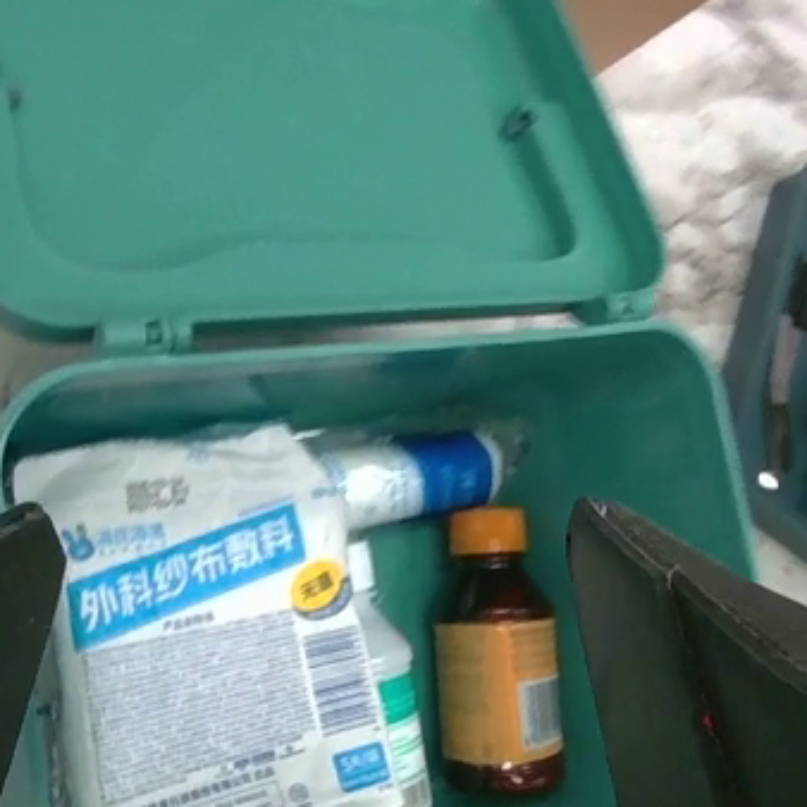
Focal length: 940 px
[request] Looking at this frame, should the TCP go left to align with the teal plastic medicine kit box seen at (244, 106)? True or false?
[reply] true
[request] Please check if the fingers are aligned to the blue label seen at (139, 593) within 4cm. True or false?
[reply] false
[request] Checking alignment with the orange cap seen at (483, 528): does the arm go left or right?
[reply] right
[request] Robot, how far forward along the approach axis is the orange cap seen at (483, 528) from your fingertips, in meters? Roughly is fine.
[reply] roughly 0.10m
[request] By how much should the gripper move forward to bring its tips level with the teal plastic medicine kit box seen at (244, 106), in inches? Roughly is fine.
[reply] roughly 6in
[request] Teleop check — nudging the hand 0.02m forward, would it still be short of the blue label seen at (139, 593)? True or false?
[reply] true
